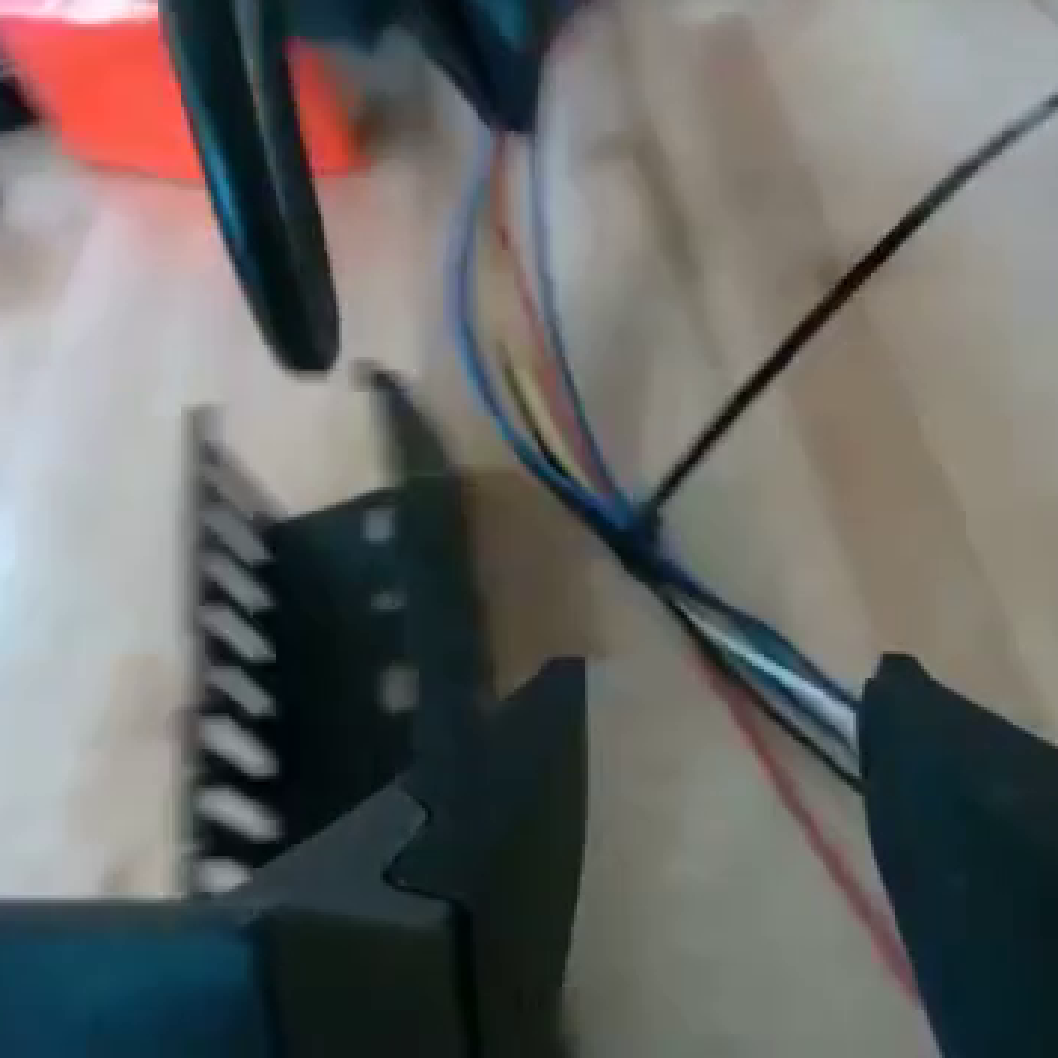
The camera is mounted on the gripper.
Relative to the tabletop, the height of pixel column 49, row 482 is 0.0cm.
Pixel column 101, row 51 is 5.4cm above the tabletop.
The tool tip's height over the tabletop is 9.0cm.
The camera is 19.1cm above the tabletop.
